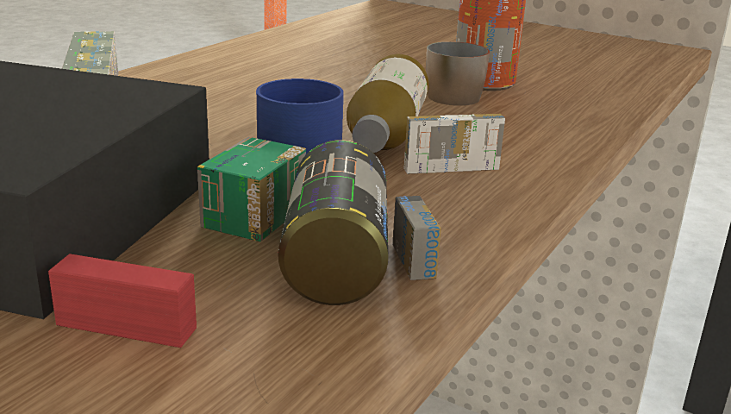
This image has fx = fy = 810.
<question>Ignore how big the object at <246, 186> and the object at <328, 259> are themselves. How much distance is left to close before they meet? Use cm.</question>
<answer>0.6 cm</answer>
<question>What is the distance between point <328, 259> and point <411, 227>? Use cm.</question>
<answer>6.7 cm</answer>
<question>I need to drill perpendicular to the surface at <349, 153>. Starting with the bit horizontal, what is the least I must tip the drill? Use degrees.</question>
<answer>80 deg</answer>
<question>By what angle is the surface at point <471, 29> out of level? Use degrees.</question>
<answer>90 deg</answer>
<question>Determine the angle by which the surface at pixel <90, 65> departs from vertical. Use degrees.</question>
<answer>90 deg</answer>
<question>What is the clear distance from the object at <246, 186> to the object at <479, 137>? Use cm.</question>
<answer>10.9 cm</answer>
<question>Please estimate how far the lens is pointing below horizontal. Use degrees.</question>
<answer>25 deg</answer>
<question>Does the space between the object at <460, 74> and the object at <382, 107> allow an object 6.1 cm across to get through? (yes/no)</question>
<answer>no</answer>
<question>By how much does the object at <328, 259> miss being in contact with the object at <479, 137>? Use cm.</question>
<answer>9.9 cm</answer>
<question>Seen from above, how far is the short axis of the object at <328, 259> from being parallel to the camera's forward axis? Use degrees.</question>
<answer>89 deg</answer>
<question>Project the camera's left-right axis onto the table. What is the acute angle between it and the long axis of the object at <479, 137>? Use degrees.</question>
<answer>12 deg</answer>
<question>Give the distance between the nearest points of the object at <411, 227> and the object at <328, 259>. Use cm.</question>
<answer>0.6 cm</answer>
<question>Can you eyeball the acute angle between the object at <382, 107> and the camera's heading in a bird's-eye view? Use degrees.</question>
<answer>10 deg</answer>
